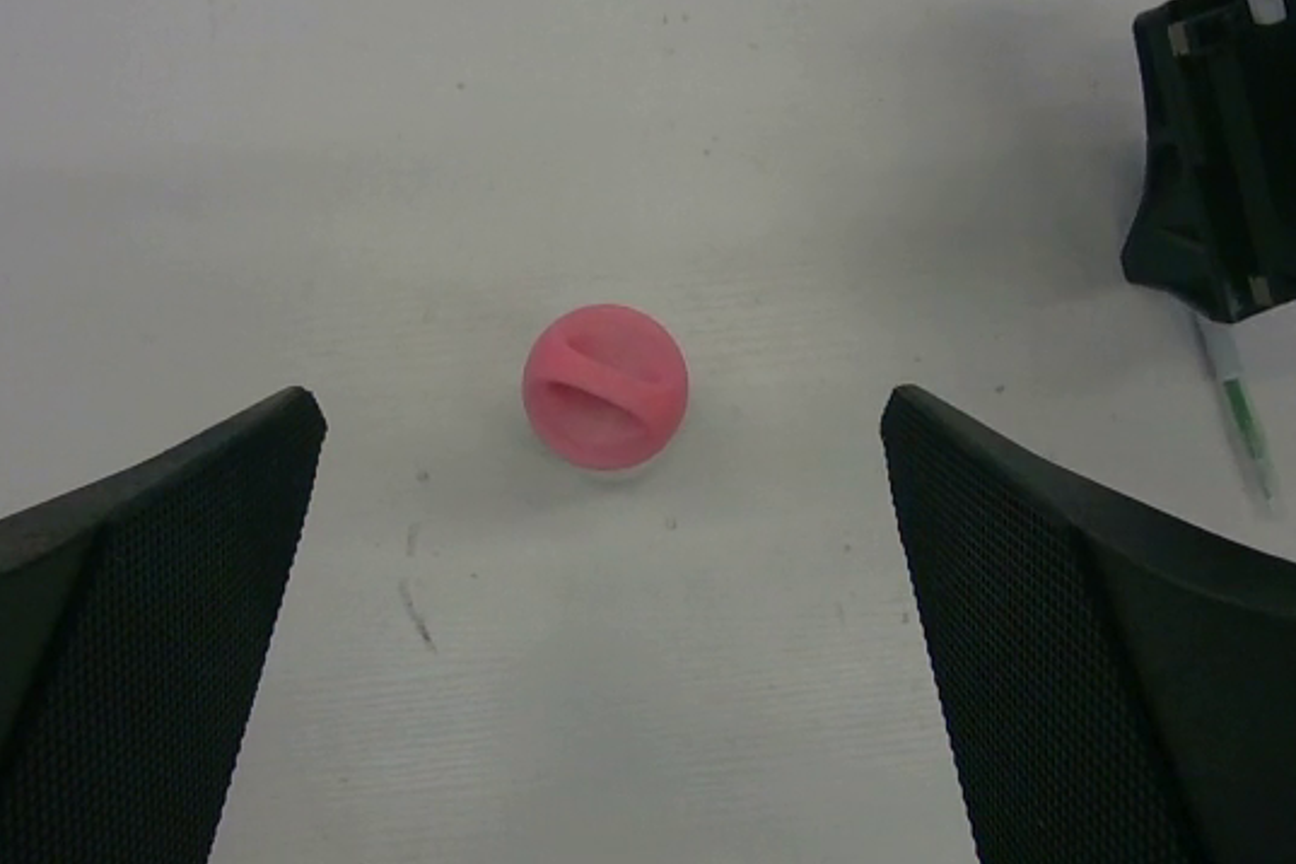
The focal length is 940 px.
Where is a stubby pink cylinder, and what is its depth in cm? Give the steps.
Pixel: (606, 389)
Edge pixels: (522, 387), (686, 387)
Size in the image = 686 − 522 = 164 px
True size ≈ 4.0 cm
Depth = focal length × true size ÷ size in the image = 940 × 4.0 ÷ 164 = 22.9 cm
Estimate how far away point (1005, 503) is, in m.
0.101
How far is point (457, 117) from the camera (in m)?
0.372
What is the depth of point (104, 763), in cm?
9.3
